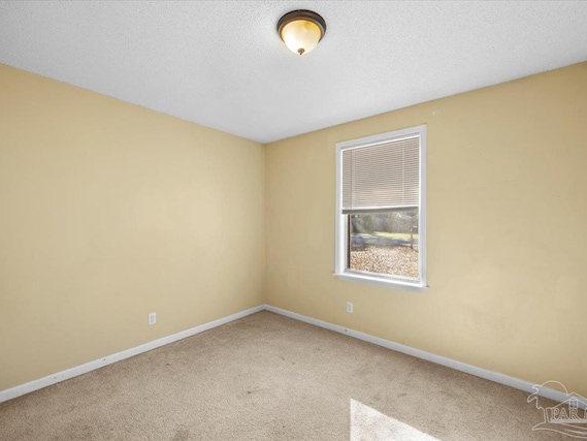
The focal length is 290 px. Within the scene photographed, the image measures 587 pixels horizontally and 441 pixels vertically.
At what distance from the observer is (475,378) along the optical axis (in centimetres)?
263

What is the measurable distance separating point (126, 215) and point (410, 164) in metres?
3.04

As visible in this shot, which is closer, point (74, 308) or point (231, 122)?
point (74, 308)

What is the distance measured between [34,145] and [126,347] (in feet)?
6.82

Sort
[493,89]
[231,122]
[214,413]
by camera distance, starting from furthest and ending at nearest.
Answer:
[231,122] > [493,89] > [214,413]

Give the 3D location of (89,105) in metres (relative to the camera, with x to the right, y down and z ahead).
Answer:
(-1.93, -1.08, 2.77)

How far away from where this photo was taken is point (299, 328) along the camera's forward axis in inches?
150

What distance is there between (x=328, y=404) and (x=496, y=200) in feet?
7.39

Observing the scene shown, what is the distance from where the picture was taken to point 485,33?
1892 millimetres

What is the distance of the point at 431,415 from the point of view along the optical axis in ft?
7.07

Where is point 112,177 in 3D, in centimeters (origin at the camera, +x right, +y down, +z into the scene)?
(-181, -43, 294)

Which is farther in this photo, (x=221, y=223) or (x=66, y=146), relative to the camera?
(x=221, y=223)

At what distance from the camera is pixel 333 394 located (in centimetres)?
242

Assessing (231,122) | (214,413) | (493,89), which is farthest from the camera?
(231,122)

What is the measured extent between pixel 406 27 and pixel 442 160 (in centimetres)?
143

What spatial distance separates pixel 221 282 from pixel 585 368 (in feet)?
12.1

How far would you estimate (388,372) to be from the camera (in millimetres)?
2753

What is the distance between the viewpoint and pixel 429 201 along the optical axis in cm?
298

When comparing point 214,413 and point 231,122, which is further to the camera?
point 231,122

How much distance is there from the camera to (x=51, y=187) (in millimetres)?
2555

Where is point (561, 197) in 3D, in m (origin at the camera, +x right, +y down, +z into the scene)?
(2.13, -0.18, 2.30)

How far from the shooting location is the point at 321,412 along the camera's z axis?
220 centimetres

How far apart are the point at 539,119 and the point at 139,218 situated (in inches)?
151
